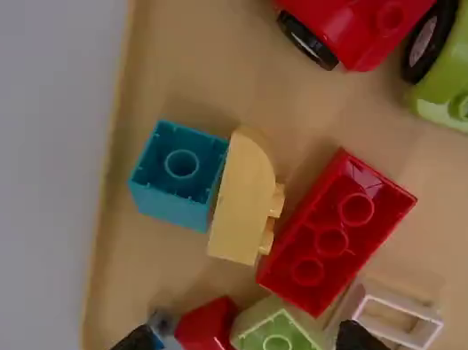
### Need to know: does aligning with the lime block @ (278,340) require a leftward move of the jaws?
A. No
B. Yes
A.

### From the jaws, how far left or right is the teal block @ (168,206)?
A. 31 millimeters to the right
B. 31 millimeters to the left
B.

### In the wrist camera image, does the gripper need to move up or down to point straight at the teal block @ (168,206)?
A. down
B. up
B.

### How far does the red block @ (336,234) sit to either side of the jaws?
A. 36 millimeters to the left
B. 36 millimeters to the right
B.

### Say whether I should move up or down, in my camera's view, to point at the cream block @ (240,204).
A. up
B. down
A.

